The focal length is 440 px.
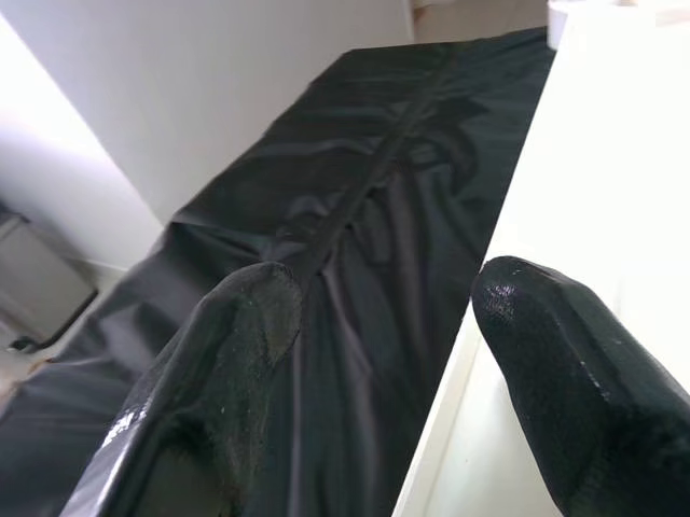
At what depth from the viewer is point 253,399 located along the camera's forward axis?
7.4 cm

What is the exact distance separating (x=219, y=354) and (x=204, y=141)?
0.848 meters

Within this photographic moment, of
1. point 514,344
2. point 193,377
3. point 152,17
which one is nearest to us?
point 193,377

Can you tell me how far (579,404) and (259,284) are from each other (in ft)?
0.188

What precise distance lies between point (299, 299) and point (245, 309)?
0.030 meters

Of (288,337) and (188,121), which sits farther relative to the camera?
(188,121)

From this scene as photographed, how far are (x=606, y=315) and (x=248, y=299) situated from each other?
0.059m

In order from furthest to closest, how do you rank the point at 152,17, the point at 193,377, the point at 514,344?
the point at 152,17 > the point at 514,344 > the point at 193,377

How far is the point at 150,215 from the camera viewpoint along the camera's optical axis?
81.7 cm

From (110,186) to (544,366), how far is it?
88.3 centimetres

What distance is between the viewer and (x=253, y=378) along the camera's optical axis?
7.4cm

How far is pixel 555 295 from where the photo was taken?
73mm

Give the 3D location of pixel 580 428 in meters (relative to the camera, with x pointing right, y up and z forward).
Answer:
(0.034, -0.025, 0.064)

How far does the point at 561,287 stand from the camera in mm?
75

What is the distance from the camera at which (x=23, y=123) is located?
77.2 centimetres

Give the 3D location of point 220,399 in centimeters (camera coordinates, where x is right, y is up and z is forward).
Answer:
(-1.8, -2.0, 6.1)

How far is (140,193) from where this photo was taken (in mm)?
792

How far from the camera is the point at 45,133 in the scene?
77.4 cm

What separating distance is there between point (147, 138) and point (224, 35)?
0.799 ft

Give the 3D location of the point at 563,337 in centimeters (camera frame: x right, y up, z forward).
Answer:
(3.3, -1.2, 6.7)

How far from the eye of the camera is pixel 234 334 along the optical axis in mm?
68

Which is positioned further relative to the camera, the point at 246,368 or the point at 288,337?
the point at 288,337

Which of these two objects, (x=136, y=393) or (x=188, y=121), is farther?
(x=188, y=121)
